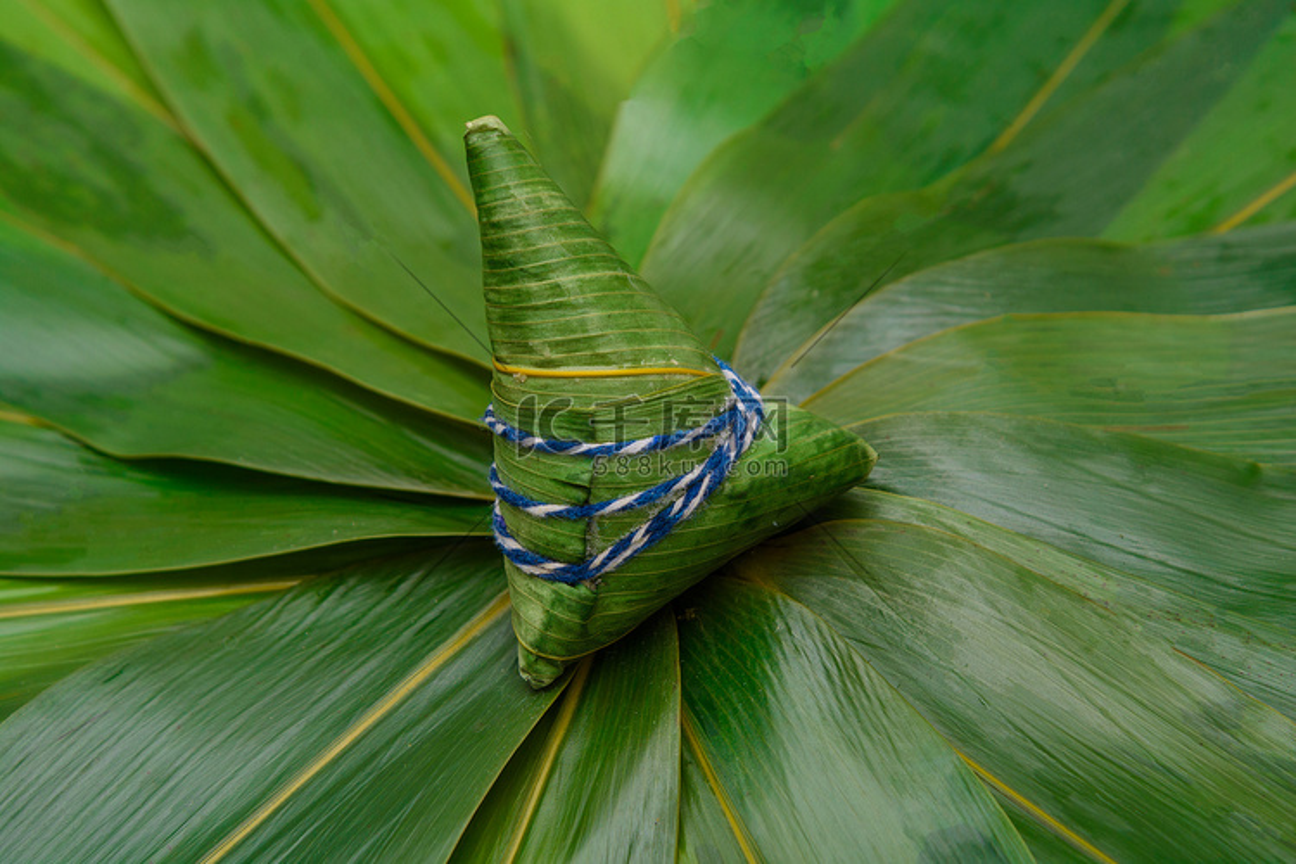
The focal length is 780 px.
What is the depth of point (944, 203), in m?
0.21
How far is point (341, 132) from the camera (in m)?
0.21
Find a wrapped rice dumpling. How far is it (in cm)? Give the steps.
Position in the image: (600, 403)
Opposite edges: (491, 118), (683, 590)
Size in the image = √((683 - 491)² + (590 - 118)²) = 510 px
True size ≈ 10.0 cm
Distance = focal length · true size / size in the image = 780 · 10.0 / 510 = 15.3 cm
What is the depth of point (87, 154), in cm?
19.6
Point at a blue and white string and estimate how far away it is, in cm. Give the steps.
Position in the image: (679, 488)
Opposite edges: (496, 543), (762, 422)
Size in the image = √((762 - 496)² + (543 - 422)²) = 292 px
True size ≈ 5.7 cm
Distance = focal length · true size / size in the image = 780 · 5.7 / 292 = 15.2 cm
